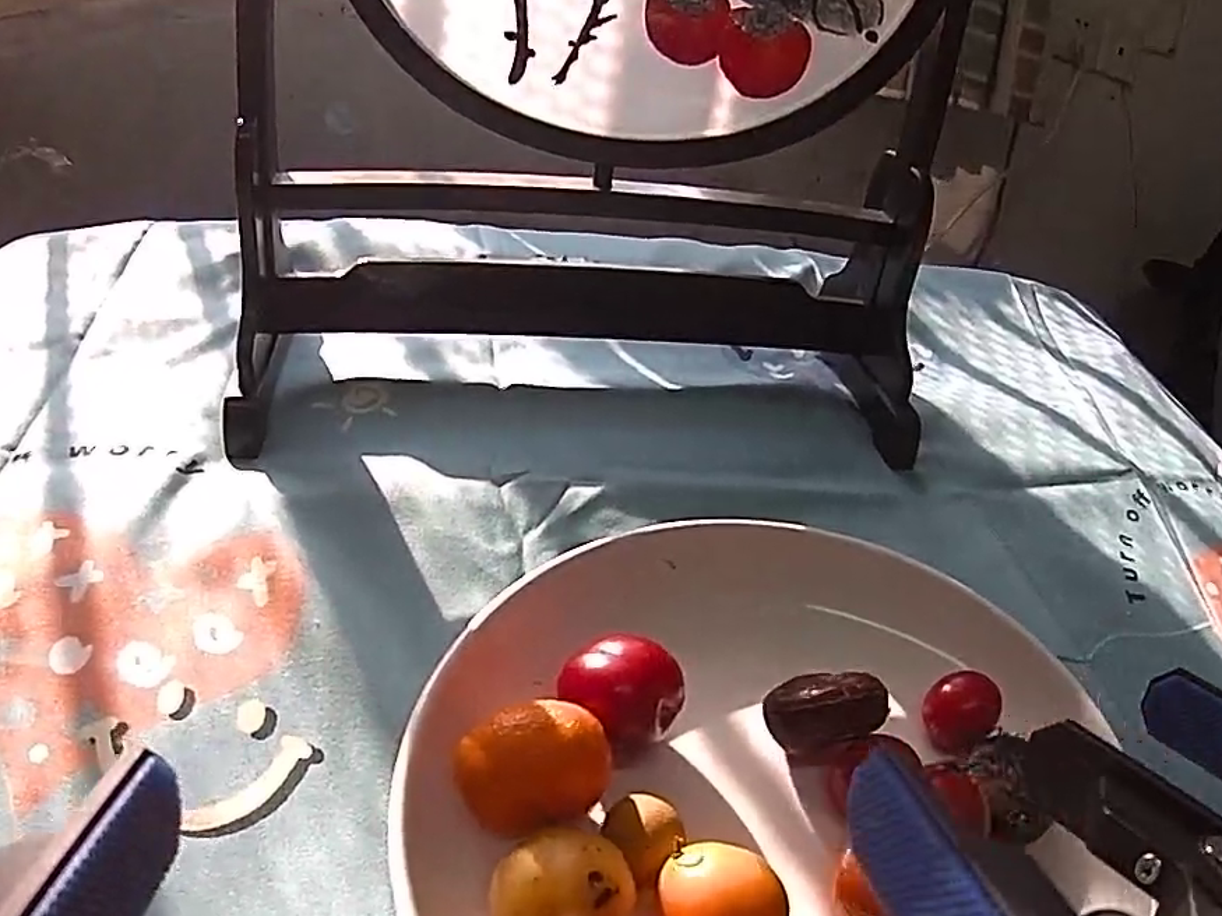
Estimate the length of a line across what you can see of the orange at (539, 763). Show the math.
Physical size ≈ 4.4 cm
Edges: (458, 788), (608, 743)
Size in the image = √((608 − 458)² + (788 − 743)²) = 157 px
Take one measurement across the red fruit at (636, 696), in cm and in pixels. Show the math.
Physical size ≈ 3.7 cm
Edges: (586, 648), (668, 726)
Size in the image = √((668 − 586)² + (726 − 648)²) = 113 px
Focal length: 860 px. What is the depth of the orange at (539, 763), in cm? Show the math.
Depth = focal length × physical size ÷ size in the image = 860 × 4.4 ÷ 157 = 24.1 cm
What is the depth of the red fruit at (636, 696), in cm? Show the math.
Depth = focal length × physical size ÷ size in the image = 860 × 3.7 ÷ 113 = 28.2 cm
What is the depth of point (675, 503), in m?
0.38
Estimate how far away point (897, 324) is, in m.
0.43
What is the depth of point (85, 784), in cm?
24.9
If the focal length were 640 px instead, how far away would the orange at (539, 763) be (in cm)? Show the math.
Depth = focal length × physical size ÷ size in the image = 640 × 4.4 ÷ 157 = 17.9 cm
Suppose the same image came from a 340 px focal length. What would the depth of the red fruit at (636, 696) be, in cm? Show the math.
Depth = focal length × physical size ÷ size in the image = 340 × 3.7 ÷ 113 = 11.1 cm
